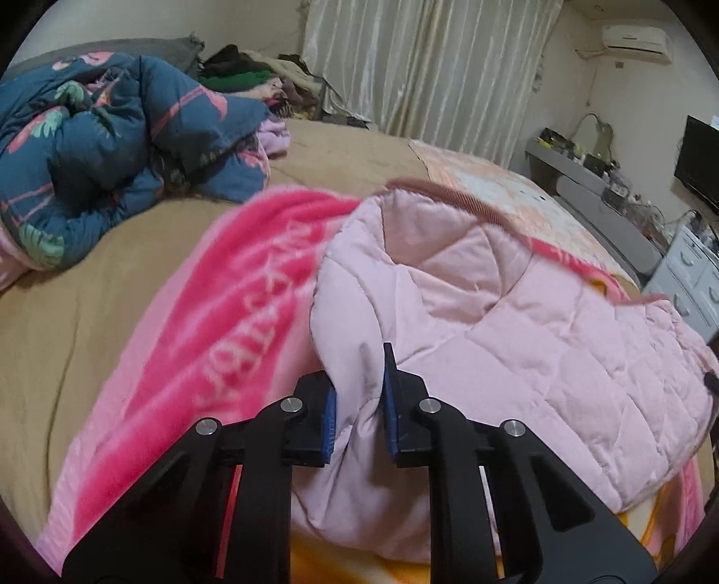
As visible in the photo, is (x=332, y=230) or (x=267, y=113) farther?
(x=267, y=113)

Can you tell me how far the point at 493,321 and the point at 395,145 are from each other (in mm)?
1133

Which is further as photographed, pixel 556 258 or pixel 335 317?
pixel 556 258

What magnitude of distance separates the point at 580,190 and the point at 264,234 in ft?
7.182

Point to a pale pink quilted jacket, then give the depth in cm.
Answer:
[517,315], 18.5 cm

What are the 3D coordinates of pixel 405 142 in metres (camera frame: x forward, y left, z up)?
(1.227, -0.228, 0.709)

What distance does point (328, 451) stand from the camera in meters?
0.063

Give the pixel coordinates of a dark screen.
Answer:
[701, 162]

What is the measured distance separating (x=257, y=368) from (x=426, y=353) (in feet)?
0.503

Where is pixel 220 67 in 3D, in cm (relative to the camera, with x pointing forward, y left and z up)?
(118.1, 88.1, 139.3)

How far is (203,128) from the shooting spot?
401 millimetres

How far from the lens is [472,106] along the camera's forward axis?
1.983 meters

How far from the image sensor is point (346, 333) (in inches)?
3.80

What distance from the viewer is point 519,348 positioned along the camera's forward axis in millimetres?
163

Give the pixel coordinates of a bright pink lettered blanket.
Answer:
(216,324)

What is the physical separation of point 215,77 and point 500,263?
6.507ft

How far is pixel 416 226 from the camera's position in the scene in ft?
0.606

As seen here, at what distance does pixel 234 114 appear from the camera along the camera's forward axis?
0.483m

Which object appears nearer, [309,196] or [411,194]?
[411,194]

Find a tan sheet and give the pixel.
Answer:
[68, 324]

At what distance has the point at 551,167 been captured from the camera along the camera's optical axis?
74.43 inches

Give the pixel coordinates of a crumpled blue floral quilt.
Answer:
(113, 148)
